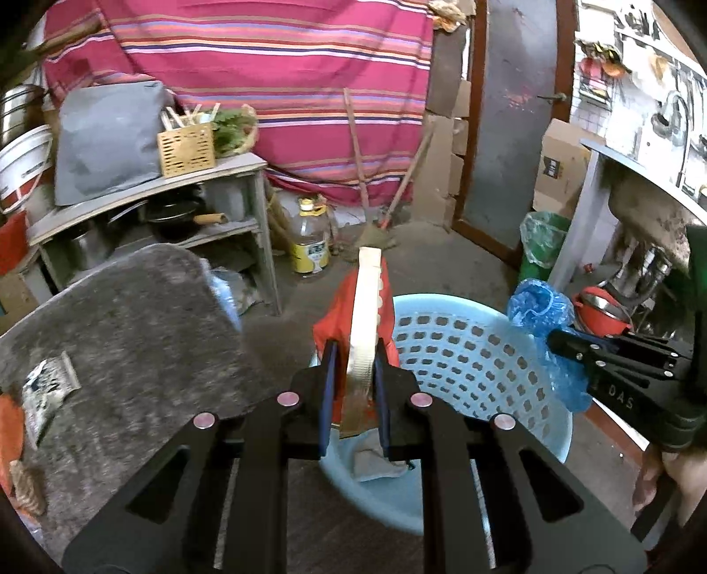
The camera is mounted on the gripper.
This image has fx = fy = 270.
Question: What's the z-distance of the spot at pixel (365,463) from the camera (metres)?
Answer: 0.307 m

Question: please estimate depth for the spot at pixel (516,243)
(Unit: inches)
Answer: 50.9 in

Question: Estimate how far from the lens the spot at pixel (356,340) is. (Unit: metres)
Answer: 0.112 m

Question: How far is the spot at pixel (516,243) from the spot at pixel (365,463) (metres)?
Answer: 1.392 m

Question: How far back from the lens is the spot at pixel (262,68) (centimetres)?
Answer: 78.3 cm

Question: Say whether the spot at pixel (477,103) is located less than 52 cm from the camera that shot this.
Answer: no

